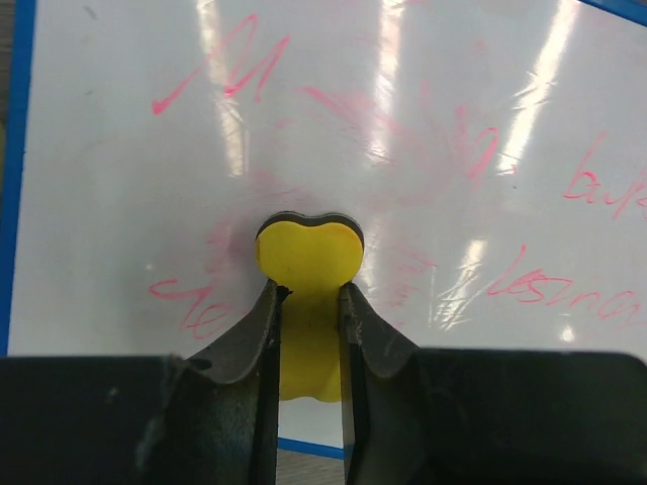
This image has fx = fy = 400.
### What's the distance from my viewpoint to the surface at (96, 303), in inches?
6.9 inches

### Camera distance of the surface at (610, 332), in inches?
8.1 inches

### how far away is the surface at (459, 261) from the camera in this shot
Report lengths in inches.
7.5 inches

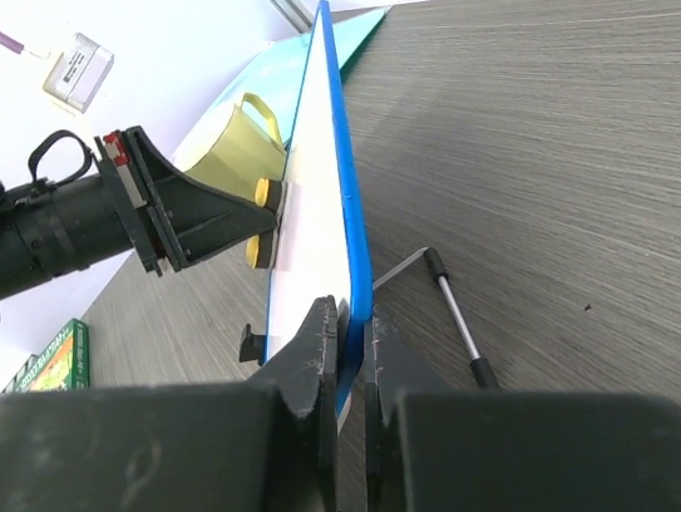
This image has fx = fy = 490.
### What's the distance from my viewpoint to the surface at (641, 205), in inches?
10.0 inches

### Camera distance of the surface at (354, 316), in inches?
5.2 inches

### how far away is the surface at (266, 231) from the camera in this shot
Report lengths in inches.
15.1 inches

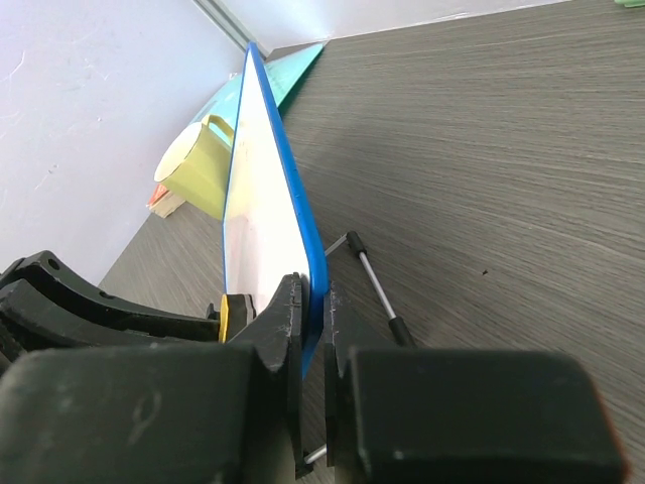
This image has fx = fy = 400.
### What's the distance from my viewpoint to the surface at (219, 251), in inches?
19.7 inches

### Camera distance of the surface at (357, 192), in inches?
14.9 inches

### how far away is the surface at (73, 300) from the camera in this shot
Report lengths in inches.
8.5 inches

